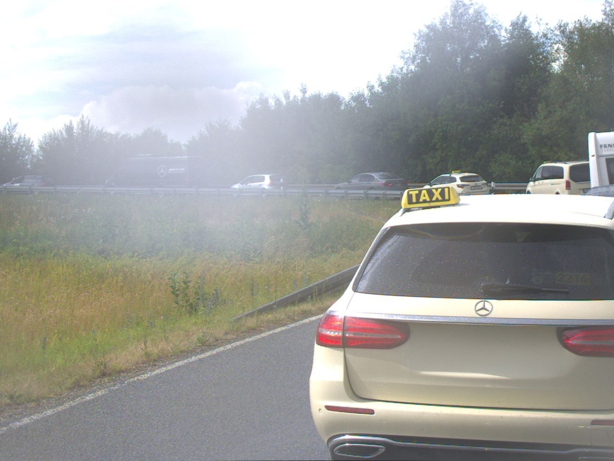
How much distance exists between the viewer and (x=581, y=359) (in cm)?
548

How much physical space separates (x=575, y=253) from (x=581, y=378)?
21.0 inches

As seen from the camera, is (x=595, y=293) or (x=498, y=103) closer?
(x=595, y=293)

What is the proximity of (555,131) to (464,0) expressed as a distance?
517 inches

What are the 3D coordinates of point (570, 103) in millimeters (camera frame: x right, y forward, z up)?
(14496, 72174, 6955)

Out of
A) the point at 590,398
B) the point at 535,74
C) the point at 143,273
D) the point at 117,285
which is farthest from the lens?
the point at 535,74

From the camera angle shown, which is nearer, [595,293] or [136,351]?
[595,293]

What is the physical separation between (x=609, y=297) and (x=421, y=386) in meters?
0.95

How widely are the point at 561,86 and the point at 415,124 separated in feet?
28.6

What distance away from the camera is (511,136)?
2859 inches

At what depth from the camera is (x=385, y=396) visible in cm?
579

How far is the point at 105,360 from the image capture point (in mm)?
12067

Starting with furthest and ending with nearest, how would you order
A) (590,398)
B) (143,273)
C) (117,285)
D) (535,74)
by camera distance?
(535,74) > (143,273) > (117,285) > (590,398)

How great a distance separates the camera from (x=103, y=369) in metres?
11.0

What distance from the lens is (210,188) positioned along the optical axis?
256 feet

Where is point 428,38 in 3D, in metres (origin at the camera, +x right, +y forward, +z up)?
(7.22, 78.33, 11.35)

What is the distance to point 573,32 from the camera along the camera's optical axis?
7976 centimetres

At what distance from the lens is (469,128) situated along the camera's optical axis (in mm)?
73040

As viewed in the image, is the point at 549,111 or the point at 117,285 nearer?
the point at 117,285

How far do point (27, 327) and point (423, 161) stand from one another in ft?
202

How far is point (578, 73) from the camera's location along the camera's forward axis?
72264 mm

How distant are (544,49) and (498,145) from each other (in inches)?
305

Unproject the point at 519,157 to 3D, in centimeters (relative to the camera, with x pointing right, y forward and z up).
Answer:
(1145, 7094, 393)
